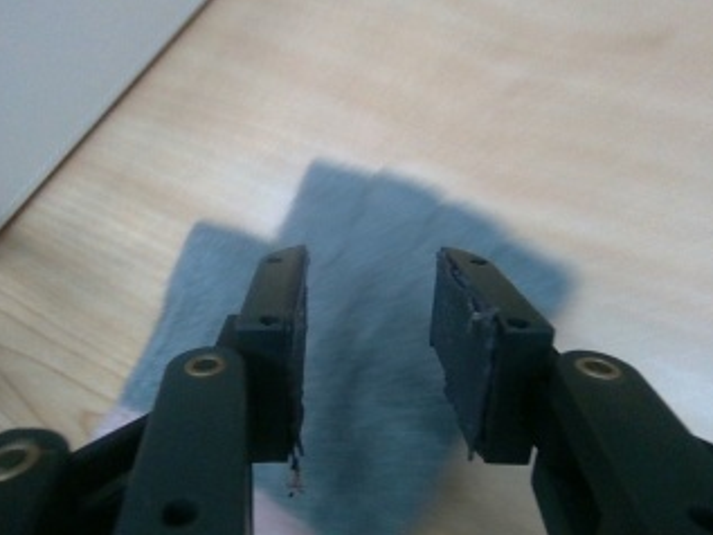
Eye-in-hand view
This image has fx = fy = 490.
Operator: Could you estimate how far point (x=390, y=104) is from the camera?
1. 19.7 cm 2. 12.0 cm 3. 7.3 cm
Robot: 1
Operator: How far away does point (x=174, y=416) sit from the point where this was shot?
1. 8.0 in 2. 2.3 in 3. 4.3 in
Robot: 2
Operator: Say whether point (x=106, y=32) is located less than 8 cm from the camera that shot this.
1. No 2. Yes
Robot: 1
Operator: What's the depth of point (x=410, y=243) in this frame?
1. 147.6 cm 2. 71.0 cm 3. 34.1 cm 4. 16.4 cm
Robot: 4
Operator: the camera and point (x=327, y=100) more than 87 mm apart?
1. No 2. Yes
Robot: 2
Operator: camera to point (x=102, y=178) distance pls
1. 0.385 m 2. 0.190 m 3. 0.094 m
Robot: 2
